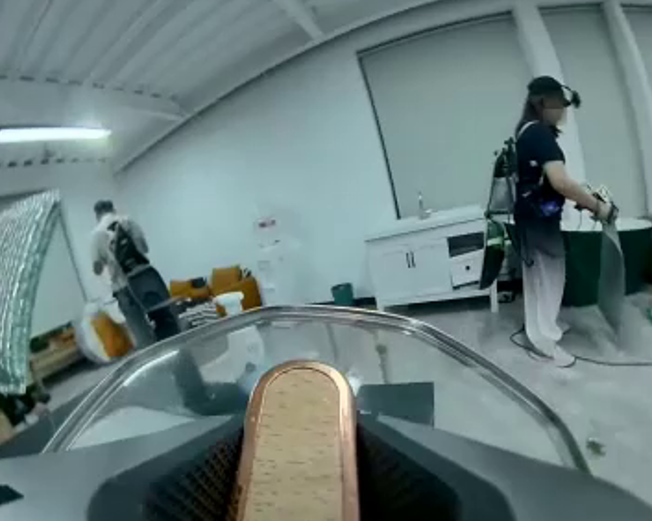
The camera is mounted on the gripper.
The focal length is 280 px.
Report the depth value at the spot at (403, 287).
225.2 centimetres
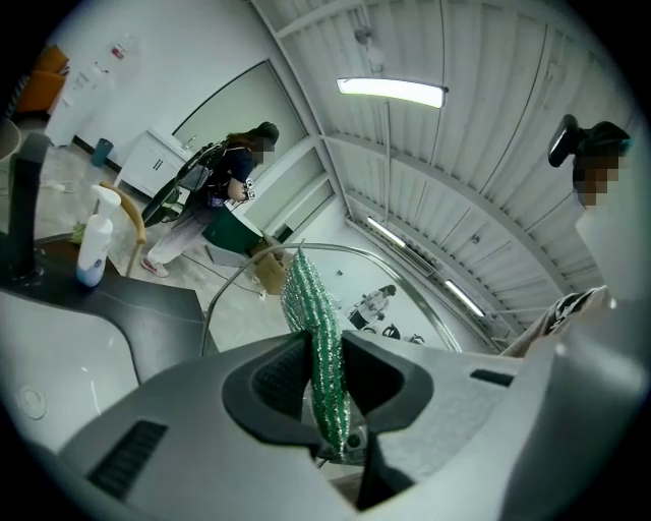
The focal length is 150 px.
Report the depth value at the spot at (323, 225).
453.2 centimetres
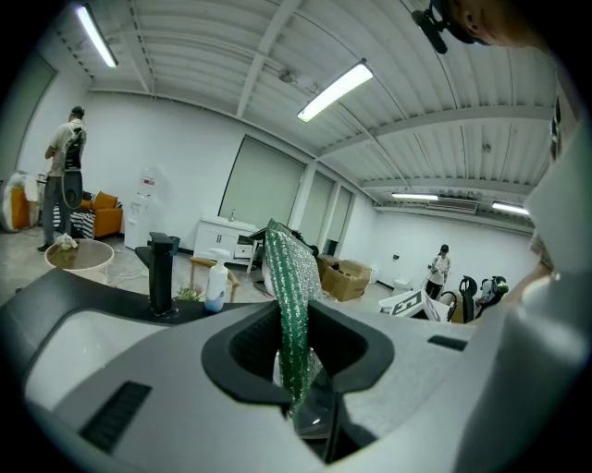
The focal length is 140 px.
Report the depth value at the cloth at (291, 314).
8.9 centimetres
